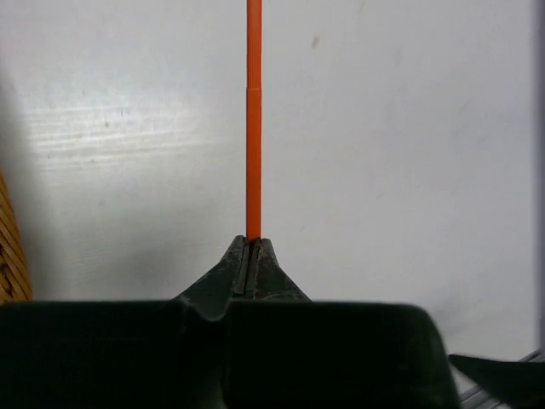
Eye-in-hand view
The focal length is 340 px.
From the lens, the surface at 236,20 is about 298 millimetres away.
In this image, the depth of the surface at 450,181 is roughly 436 millimetres.
Given the surface at 526,271 and the surface at 226,321, the farther one from the lens is the surface at 526,271.
The surface at 470,293 lies at roughly 475 millimetres from the camera.
The surface at 476,147 is at a depth of 454 millimetres.
